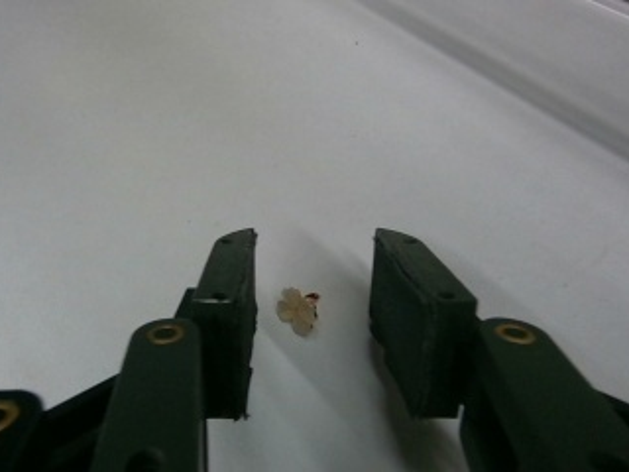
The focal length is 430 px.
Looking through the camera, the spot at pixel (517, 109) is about 14.4cm away.
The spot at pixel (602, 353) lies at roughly 10.7cm from the camera.
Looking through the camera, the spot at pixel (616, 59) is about 15.0cm away.
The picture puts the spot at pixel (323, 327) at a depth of 11.4cm.
